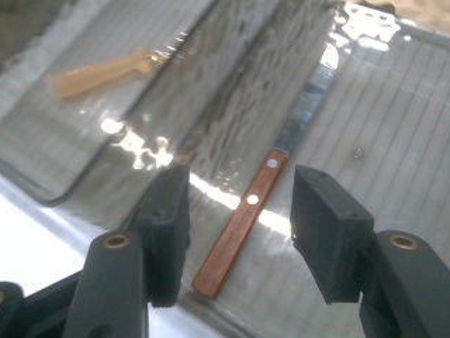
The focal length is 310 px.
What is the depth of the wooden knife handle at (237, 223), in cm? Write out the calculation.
True size ≈ 10.1 cm
Opposite edges: (202, 293), (276, 150)
Size in pixels = √((276 - 202)² + (293 - 150)²) = 161 px
Distance from the camera = focal length · true size / size in pixels = 310 · 10.1 / 161 = 19.4 cm
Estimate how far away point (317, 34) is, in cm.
24.6
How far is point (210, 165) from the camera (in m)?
0.186
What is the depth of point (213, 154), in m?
0.180
